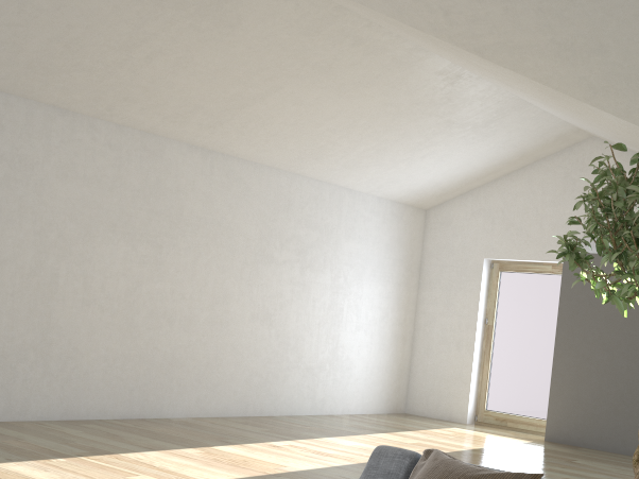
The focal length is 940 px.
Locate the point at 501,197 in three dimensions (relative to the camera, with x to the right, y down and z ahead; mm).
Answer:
(2335, -542, 12061)

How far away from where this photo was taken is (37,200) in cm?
840

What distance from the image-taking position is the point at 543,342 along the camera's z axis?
38.1ft

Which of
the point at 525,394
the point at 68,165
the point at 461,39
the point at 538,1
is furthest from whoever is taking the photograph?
the point at 525,394

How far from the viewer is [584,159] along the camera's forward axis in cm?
1137

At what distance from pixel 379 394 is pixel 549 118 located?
13.5 feet

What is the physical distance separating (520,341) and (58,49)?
6.77 metres

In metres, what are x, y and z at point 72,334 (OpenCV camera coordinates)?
(-2.24, 0.87, 8.67)

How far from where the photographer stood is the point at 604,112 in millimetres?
6986

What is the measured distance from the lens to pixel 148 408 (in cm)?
933

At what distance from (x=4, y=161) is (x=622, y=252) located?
6.14 metres

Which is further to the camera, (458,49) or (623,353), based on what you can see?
(623,353)

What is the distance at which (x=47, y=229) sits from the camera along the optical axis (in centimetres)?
847

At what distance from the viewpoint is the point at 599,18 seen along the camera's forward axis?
6073mm

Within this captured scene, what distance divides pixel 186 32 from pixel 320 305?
4341mm

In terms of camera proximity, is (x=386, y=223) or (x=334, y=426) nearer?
(x=334, y=426)

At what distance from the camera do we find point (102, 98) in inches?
336

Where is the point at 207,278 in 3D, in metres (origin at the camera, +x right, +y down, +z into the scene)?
(-1.16, 0.41, 9.88)

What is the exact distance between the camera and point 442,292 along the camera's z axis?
12.5 m

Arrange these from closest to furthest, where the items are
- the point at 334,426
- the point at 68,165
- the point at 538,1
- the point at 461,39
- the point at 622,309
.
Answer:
the point at 622,309
the point at 538,1
the point at 461,39
the point at 68,165
the point at 334,426

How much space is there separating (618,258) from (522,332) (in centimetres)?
867

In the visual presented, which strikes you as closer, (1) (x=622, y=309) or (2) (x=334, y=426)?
(1) (x=622, y=309)

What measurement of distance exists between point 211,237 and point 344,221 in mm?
2152
